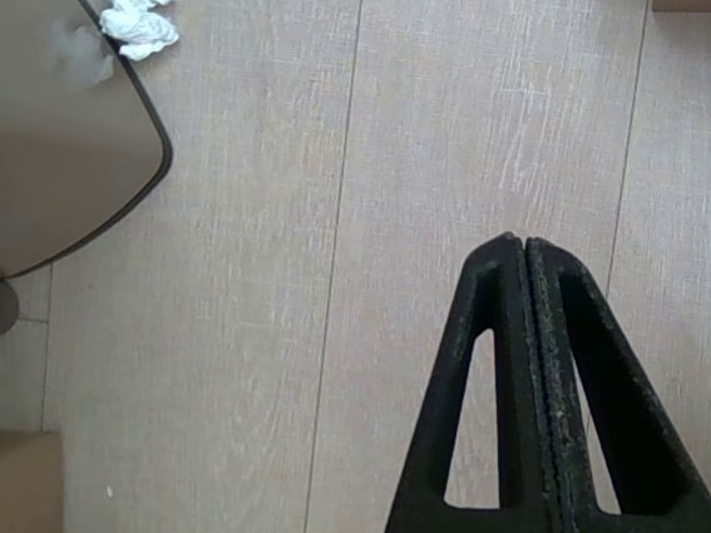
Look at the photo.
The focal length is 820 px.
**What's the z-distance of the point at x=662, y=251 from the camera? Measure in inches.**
roughly 23.5 inches

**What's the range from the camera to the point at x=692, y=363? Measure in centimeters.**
roughly 60.1 centimeters

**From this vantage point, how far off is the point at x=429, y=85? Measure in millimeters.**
roughly 606 millimeters

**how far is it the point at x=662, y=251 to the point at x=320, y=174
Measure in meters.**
roughly 0.264 meters

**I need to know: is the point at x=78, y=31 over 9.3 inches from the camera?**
yes

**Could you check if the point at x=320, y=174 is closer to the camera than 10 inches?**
no

